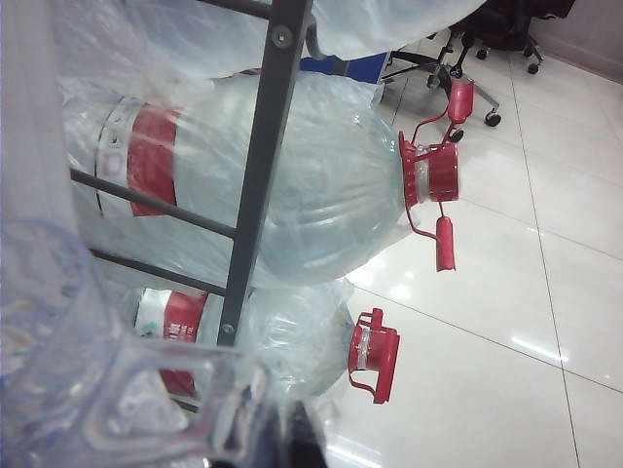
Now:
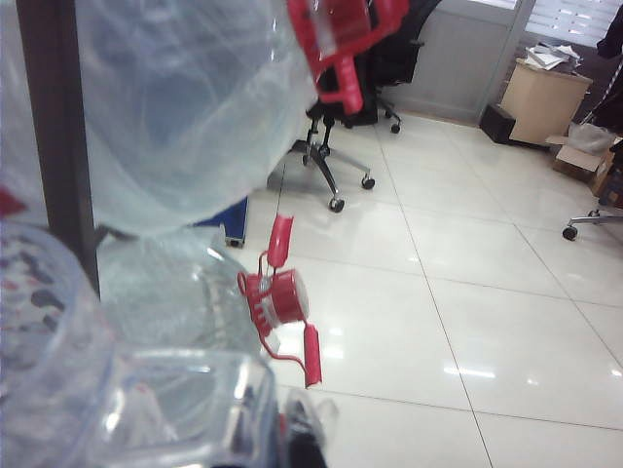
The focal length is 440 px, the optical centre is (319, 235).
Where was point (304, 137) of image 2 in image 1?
[435, 55]
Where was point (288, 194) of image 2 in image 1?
[404, 114]
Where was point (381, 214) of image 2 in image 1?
[500, 154]
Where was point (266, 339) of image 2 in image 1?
[409, 211]
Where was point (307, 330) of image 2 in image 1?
[441, 221]
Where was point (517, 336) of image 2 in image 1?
out of view
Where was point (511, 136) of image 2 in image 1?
out of view
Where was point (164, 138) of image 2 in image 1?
out of view
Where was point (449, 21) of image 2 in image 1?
out of view
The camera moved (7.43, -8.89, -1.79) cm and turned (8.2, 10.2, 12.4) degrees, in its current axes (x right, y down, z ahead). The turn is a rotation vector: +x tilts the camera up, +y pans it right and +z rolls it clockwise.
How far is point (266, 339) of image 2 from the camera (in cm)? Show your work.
In image 1: (409, 211)
Lens distortion: small
With the camera's turn undone = (409, 211) rotated by (-8.2, -10.2, -12.4) degrees = (330, 264)
Parallax in y = 264 − 339 = -75 px
Pixels from centre = 264 − 235 = 29 px
Depth = (focal length × move down − pixels from centre × move ahead) / parallax = (440 × (-8.89) − 29 × (-1.79)) / (-75) = (-3911.6 − (-51.91)) / (-75) = -3859.69 / (-75) = 51.5 cm
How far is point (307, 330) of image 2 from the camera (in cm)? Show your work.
In image 1: (441, 221)
Lens distortion: small
With the camera's turn undone = (441, 221) rotated by (-8.2, -10.2, -12.4) degrees = (361, 266)
Parallax in y = 266 − 330 = -64 px
Pixels from centre = 266 − 235 = 31 px
Depth = (focal length × move down − pixels from centre × move ahead) / parallax = (440 × (-8.89) − 31 × (-1.79)) / (-64) = (-3911.6 − (-55.49)) / (-64) = -3856.11 / (-64) = 60.3 cm
